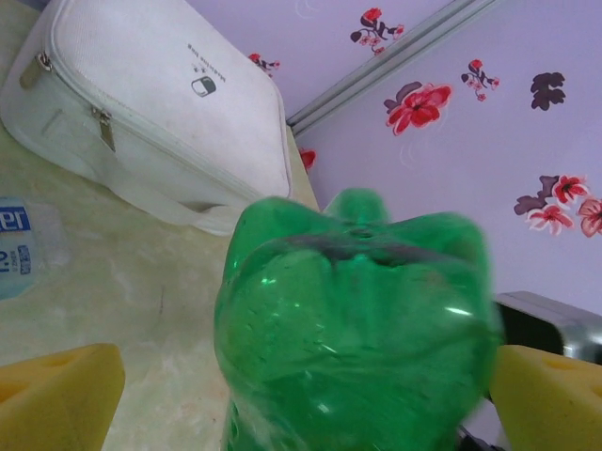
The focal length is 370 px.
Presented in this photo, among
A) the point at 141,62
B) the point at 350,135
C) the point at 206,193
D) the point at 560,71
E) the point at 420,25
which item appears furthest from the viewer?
the point at 350,135

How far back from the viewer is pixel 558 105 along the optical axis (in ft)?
1.77

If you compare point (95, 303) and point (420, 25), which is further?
point (420, 25)

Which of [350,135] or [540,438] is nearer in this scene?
[540,438]

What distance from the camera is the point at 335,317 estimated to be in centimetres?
8.8

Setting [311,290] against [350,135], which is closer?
[311,290]

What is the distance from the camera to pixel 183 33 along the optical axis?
1.219 feet

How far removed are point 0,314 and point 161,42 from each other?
253 mm

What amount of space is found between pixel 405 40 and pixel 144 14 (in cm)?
46.3

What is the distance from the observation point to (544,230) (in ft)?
1.79

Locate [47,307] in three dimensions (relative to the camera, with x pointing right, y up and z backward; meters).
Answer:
(-0.179, -0.058, -0.258)

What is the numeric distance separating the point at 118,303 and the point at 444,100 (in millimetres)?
582

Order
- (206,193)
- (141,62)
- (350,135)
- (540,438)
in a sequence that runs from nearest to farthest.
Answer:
(540,438) < (141,62) < (206,193) < (350,135)

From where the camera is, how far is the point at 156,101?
0.30 m

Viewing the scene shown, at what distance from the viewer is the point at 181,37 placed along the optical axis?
1.193ft

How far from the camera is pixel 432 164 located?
635 mm

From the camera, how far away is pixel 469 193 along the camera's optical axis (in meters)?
0.60

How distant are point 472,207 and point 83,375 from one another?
61.8 cm

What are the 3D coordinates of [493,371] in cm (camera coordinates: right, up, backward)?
(4.8, -3.7, -9.2)

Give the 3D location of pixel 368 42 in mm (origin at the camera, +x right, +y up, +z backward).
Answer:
(114, 309, -621)

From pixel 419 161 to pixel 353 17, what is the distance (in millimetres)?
257

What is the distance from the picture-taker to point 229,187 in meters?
0.34

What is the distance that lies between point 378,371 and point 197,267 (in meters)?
0.32
